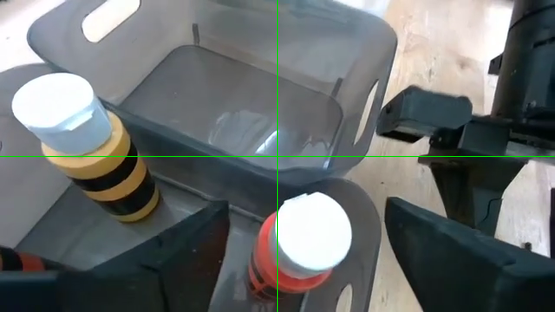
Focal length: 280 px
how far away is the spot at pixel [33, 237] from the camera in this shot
17.2 cm
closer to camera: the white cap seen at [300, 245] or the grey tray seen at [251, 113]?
the white cap
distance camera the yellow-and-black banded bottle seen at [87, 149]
11.7 cm
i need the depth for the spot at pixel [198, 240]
7.7 cm
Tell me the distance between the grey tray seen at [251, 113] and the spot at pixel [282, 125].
2.9 cm
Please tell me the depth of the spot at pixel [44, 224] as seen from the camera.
17.6 cm
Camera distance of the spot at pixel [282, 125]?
24.1 cm
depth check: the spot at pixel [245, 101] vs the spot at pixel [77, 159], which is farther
the spot at pixel [245, 101]
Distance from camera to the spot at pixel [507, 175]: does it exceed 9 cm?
yep
